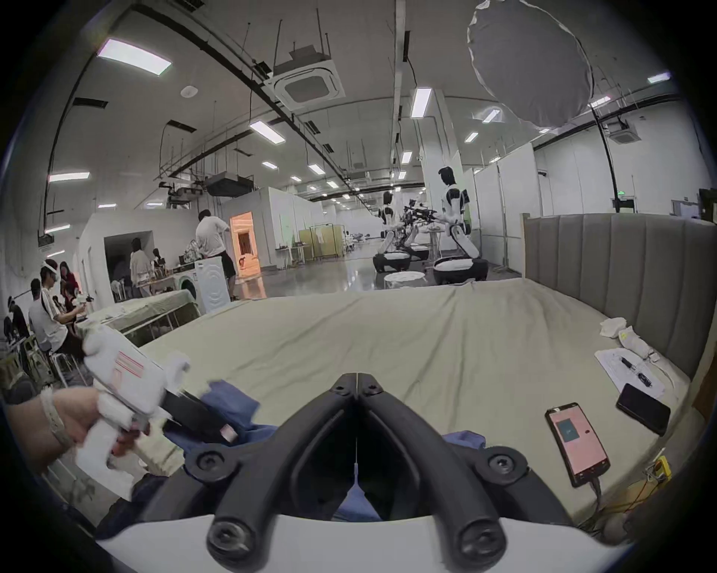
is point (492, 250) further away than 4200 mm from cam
no

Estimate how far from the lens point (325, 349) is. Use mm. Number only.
598

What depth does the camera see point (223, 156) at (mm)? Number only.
5976

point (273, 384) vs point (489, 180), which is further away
point (489, 180)

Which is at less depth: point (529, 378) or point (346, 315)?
point (529, 378)

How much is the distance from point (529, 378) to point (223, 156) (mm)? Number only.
9400

